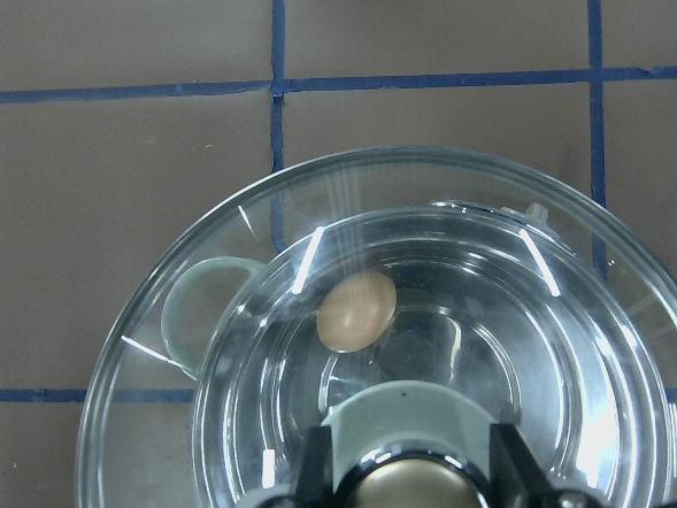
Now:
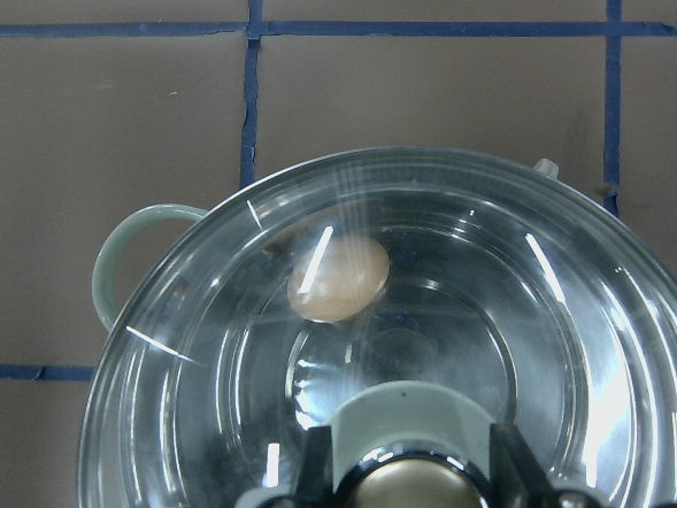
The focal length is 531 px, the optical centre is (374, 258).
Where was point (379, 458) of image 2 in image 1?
moved
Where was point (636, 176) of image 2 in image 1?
[620, 205]
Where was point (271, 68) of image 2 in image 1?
[294, 121]
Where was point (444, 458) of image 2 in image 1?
moved
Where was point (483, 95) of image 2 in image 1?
[482, 139]
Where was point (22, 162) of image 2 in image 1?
[77, 211]
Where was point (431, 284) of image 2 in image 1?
[442, 310]
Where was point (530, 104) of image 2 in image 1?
[524, 144]
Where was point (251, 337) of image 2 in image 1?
[289, 362]
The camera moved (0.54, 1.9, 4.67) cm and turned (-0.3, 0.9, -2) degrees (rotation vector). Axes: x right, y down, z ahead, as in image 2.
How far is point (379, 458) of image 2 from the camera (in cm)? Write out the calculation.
Same point in image 1: it moved, so can't triangulate
Depth ≈ 15.9 cm
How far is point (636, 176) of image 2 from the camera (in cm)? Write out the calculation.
Same point in image 1: (620, 205)
Lens distortion: small
Without the rotation = (620, 205) rotated by (0.3, -0.9, 2) degrees = (612, 211)
Parallax in y = 211 − 176 = 35 px
Pixels from centre = 211 − 258 = -47 px
Depth = (focal length × move down − pixels from centre × move ahead) / parallax = (531 × 1.9 − (-47) × 4.67) / 35 = (1008.9 − (-219.49)) / 35 = 1228.39 / 35 = 35.1 cm
